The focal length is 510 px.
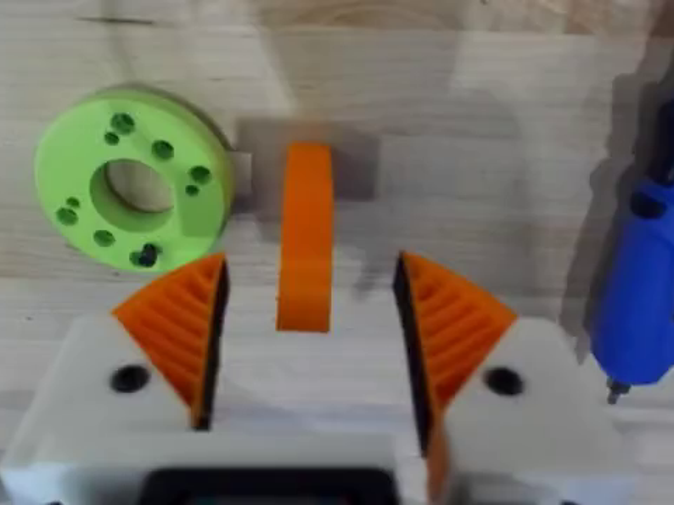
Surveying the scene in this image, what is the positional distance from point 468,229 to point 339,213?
0.067 m

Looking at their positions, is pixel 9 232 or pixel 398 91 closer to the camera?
pixel 398 91

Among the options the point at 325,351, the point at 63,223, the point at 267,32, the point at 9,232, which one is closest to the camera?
the point at 267,32

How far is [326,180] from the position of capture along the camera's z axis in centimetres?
20.9

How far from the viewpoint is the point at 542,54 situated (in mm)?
222

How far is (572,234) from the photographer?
0.273 m

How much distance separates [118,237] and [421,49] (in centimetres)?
16.2

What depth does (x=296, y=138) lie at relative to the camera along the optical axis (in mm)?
237

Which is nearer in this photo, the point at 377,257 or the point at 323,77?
the point at 323,77

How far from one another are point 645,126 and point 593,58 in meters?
0.044

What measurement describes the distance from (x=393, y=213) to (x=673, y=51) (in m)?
0.136

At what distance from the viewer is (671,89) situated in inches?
9.17

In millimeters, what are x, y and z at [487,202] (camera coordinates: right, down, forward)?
(75, -25, 261)

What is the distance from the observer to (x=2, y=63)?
213mm

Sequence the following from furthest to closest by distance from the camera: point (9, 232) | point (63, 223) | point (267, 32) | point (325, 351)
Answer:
point (325, 351), point (9, 232), point (63, 223), point (267, 32)

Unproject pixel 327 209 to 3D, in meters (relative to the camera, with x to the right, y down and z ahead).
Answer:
(-0.004, -0.016, 0.196)

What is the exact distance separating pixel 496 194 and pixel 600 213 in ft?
0.181

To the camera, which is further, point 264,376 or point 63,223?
point 264,376

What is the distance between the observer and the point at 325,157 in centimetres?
22.4

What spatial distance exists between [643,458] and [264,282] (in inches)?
11.87

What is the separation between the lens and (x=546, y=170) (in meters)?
0.252

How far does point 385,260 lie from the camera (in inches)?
10.89

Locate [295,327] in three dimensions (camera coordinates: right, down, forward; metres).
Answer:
(-0.015, 0.027, 0.184)
